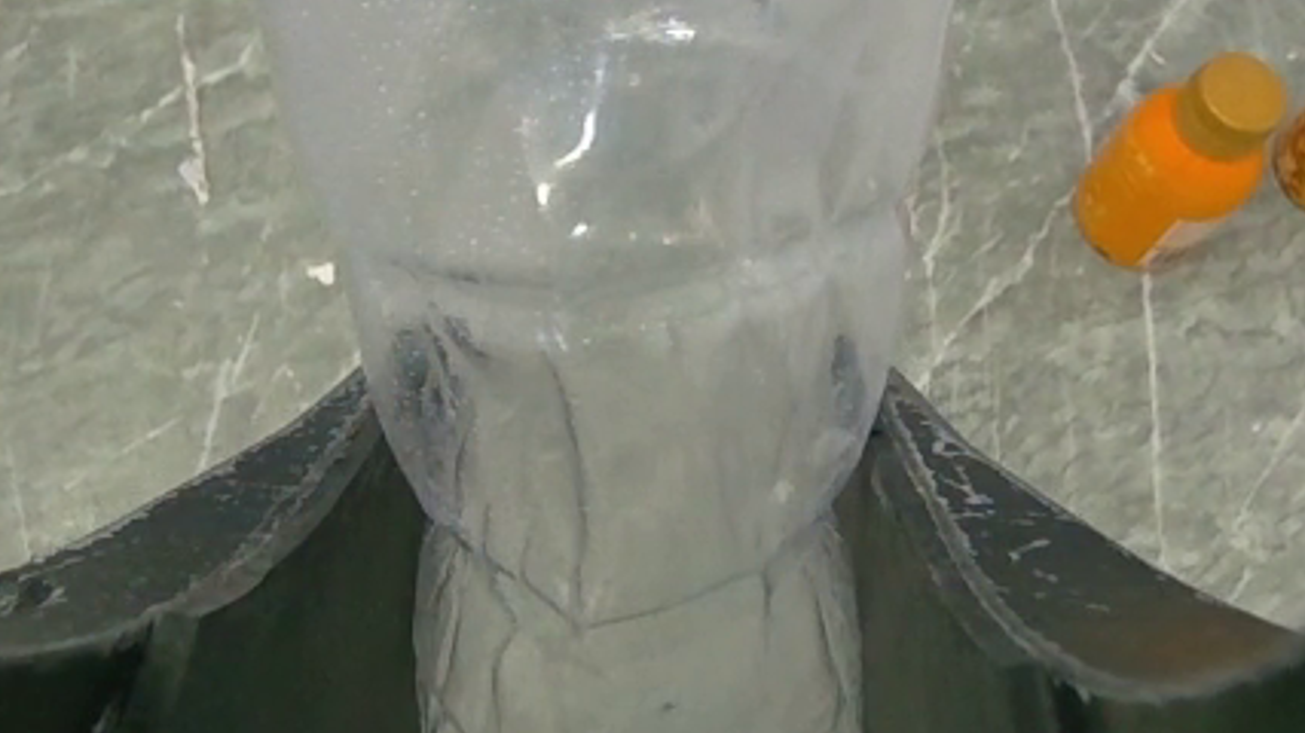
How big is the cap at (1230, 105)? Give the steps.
Real size: about 4.6 cm
Endpoints: (1191, 145), (1268, 68)
Size in pixels = sqrt((1268 - 1191)^2 + (145 - 68)^2) = 109 px
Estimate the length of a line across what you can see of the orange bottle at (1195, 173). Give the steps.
Real size: about 6.1 cm
Endpoints: (1138, 104), (1228, 212)
Size in pixels = sqrt((1228 - 1138)^2 + (212 - 104)^2) = 141 px
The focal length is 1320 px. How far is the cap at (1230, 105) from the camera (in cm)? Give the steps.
Distance from the camera = focal length * real size / size in pixels = 1320 * 4.6 / 109 = 55.7 cm
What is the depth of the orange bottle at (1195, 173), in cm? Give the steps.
Distance from the camera = focal length * real size / size in pixels = 1320 * 6.1 / 141 = 57.1 cm
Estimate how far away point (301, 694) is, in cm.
8.0
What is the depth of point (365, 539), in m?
0.095
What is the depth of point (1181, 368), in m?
0.618
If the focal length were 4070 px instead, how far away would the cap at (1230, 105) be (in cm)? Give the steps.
Distance from the camera = focal length * real size / size in pixels = 4070 * 4.6 / 109 = 171.8 cm
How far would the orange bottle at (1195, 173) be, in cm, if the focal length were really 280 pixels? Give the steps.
Distance from the camera = focal length * real size / size in pixels = 280 * 6.1 / 141 = 12.1 cm
